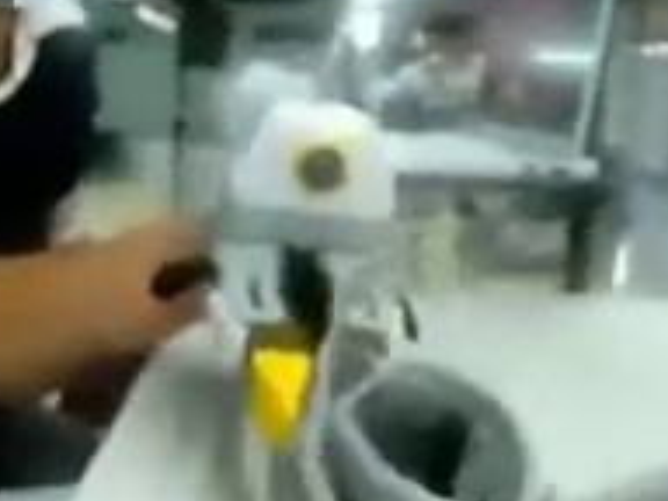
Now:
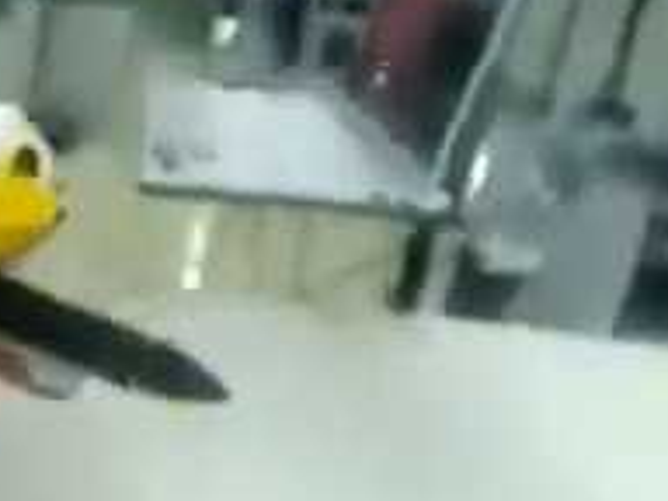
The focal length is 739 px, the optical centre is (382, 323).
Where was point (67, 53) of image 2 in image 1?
[205, 199]
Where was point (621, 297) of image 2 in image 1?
out of view
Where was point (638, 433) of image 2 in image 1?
out of view
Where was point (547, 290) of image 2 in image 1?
out of view
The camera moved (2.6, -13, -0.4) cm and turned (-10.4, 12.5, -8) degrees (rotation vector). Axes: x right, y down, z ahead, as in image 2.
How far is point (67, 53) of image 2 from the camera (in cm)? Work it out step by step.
In image 1: (205, 199)
Lens distortion: too large to triangulate
Estimated depth ≈ 365.0 cm
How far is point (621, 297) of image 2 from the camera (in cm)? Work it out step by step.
In image 1: out of view, so can't triangulate
Estimated depth ≈ 229.8 cm
